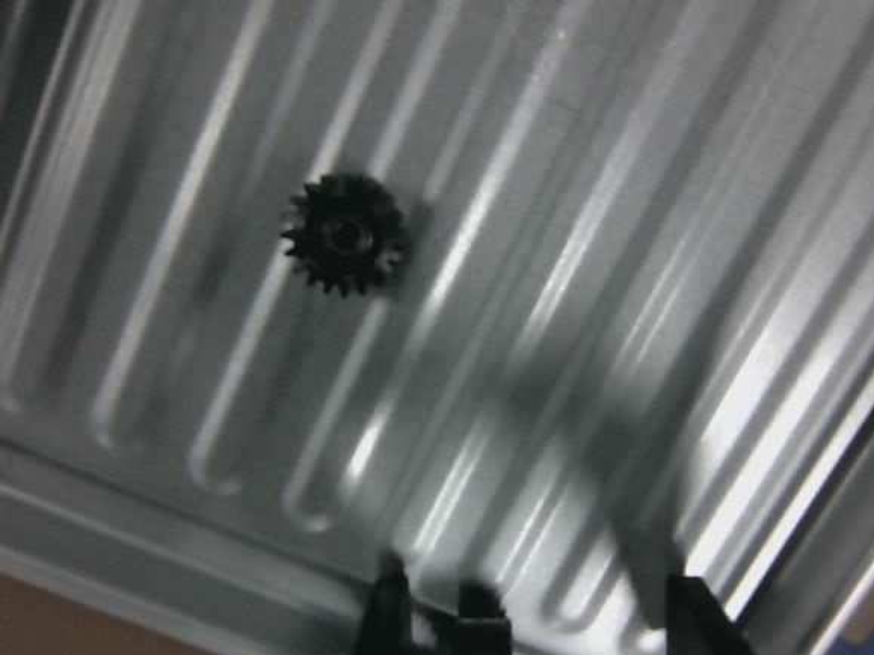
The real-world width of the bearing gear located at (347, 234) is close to 2.1 cm.
